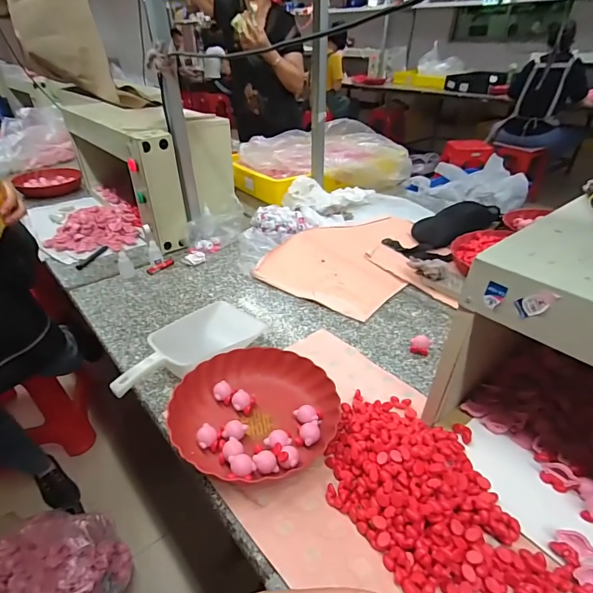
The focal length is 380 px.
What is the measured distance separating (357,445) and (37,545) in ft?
3.143

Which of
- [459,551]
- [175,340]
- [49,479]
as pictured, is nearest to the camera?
[459,551]

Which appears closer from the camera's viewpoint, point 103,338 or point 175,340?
point 175,340

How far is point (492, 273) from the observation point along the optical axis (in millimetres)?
406

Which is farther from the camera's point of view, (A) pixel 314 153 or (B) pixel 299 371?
(A) pixel 314 153

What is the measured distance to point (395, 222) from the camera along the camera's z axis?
1197mm

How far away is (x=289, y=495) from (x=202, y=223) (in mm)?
814

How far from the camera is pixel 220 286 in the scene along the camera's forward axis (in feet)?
2.964

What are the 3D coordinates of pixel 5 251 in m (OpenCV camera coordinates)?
(-0.660, -0.100, 0.843)

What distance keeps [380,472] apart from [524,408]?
0.867 ft

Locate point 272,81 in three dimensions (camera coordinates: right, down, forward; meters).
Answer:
(-0.117, -0.982, 1.883)

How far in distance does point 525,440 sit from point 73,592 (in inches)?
40.06

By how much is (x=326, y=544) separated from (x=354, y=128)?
5.428 ft

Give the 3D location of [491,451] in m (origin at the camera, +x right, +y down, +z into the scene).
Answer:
(0.271, 0.217, 0.516)

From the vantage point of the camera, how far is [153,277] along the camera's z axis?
0.928m

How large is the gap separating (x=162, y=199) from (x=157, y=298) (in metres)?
0.271

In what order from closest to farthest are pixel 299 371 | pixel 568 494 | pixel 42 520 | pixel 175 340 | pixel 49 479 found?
pixel 568 494 → pixel 299 371 → pixel 175 340 → pixel 42 520 → pixel 49 479

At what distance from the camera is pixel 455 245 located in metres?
1.010

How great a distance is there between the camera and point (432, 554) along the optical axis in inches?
15.01

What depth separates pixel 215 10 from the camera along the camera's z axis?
179.2cm

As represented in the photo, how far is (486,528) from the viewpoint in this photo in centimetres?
42.0

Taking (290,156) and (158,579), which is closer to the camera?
(158,579)

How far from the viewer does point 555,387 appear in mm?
567
